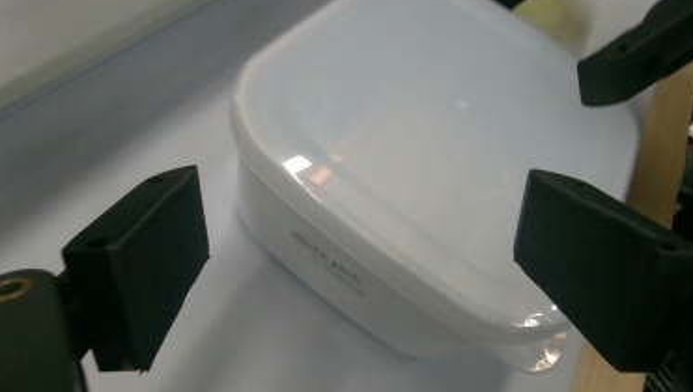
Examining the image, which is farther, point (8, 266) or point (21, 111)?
point (21, 111)

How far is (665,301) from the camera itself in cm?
6.1

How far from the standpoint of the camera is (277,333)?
142mm

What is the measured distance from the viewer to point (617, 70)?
12.7 centimetres

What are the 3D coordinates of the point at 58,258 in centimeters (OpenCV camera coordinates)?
(-9.8, 2.1, 13.4)

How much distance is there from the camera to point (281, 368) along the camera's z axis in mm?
136

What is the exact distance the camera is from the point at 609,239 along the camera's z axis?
67 mm

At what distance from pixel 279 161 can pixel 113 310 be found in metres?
0.054

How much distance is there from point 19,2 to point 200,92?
0.257 feet

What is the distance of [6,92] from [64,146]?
0.086 ft

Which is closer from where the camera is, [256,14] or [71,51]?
[71,51]

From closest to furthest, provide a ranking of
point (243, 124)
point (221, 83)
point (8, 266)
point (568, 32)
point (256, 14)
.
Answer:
point (243, 124) → point (8, 266) → point (221, 83) → point (256, 14) → point (568, 32)

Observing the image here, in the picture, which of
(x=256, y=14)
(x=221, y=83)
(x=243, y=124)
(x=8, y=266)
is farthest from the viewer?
(x=256, y=14)

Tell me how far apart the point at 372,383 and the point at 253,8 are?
0.195 meters

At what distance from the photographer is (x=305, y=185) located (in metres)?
0.105

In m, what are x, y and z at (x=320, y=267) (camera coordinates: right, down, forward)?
(-0.009, 0.024, 0.134)

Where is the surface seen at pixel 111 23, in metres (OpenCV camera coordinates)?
(-0.101, -0.074, 0.170)

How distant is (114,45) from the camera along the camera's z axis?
177 mm

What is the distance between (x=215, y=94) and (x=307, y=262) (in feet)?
0.317

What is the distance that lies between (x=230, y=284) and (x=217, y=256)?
12mm

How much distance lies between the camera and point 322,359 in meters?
0.141

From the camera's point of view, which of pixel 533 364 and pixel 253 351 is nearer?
pixel 253 351

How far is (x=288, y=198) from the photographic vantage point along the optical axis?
0.108 m
